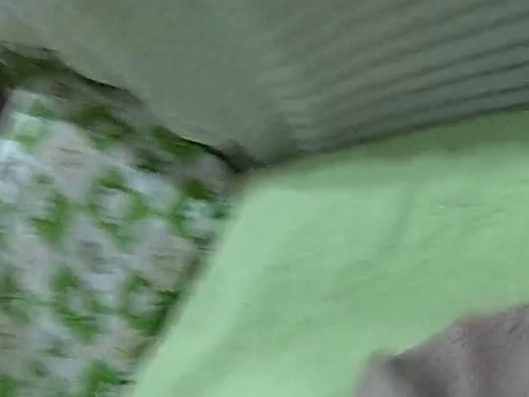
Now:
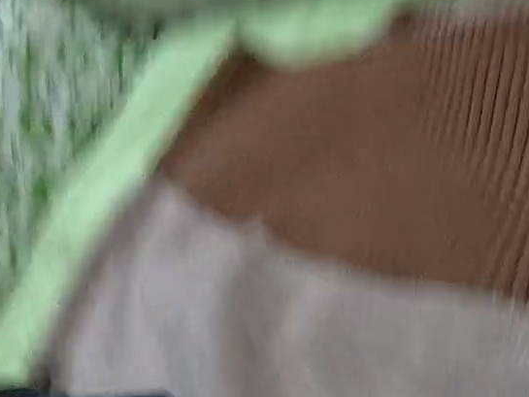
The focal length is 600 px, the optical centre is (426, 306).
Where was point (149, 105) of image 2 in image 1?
[239, 283]
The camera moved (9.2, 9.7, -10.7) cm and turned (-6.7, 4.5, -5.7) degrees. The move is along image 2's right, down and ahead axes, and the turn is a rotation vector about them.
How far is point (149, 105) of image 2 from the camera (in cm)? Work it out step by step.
In image 1: (239, 283)
Lens distortion: too large to triangulate
Depth ≈ 41.5 cm
